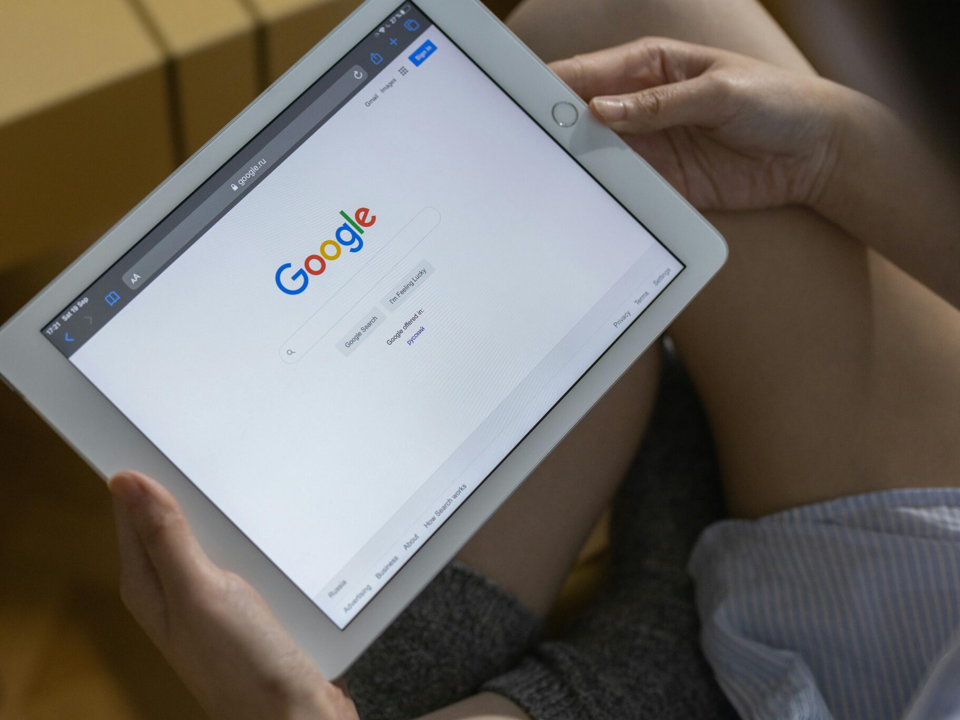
The white tablet seen at <363, 311> sits 49.9 cm from the camera.
Measured from the camera, the farther of the point at <16, 174> and the point at <391, 368> is the point at <16, 174>.
The direct distance between the point at <850, 365> and the white tablet seen at <363, 311> works out to 23.7 cm.
The estimated depth of the point at <454, 208> from the camera is 51.2 cm.
From the lens, the point at <850, 365> is about 55.9 cm away.
In the real scene, the point at <391, 368> and the point at <16, 174> are separated by 28.2 cm, point to point.
